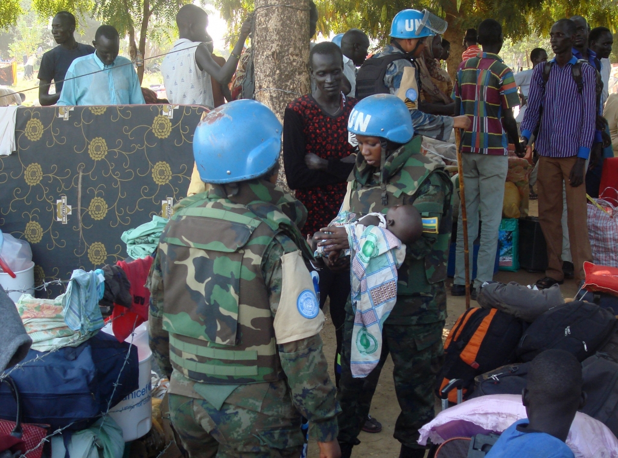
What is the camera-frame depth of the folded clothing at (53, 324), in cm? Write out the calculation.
Edge pixels: (26, 330), (98, 330)
Physical size parallel to the image plane ≈ 34.3 cm
Size in the image = 98 - 26 = 72 px
Focal length ≈ 580 px
Depth = focal length · physical size / size in the image = 580 · 34.3 / 72 = 276.3 cm
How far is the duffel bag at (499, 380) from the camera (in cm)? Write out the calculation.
Edge pixels: (467, 398), (530, 362)
Physical size parallel to the image plane ≈ 40.0 cm
Size in the image = √((530 - 467)² + (398 - 362)²) = 73 px
Depth = focal length · physical size / size in the image = 580 · 40.0 / 73 = 317.8 cm
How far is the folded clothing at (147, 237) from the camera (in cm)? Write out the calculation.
Edge pixels: (125, 243), (168, 219)
Physical size parallel to the image plane ≈ 30.0 cm
Size in the image = √((168 - 125)² + (243 - 219)²) = 49 px
Depth = focal length · physical size / size in the image = 580 · 30.0 / 49 = 355.1 cm
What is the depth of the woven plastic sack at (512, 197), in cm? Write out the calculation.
Edge pixels: (512, 182), (510, 218)
Physical size parallel to the image plane ≈ 37.7 cm
Size in the image = √((512 - 510)² + (218 - 182)²) = 36 px
Depth = focal length · physical size / size in the image = 580 · 37.7 / 36 = 607.4 cm
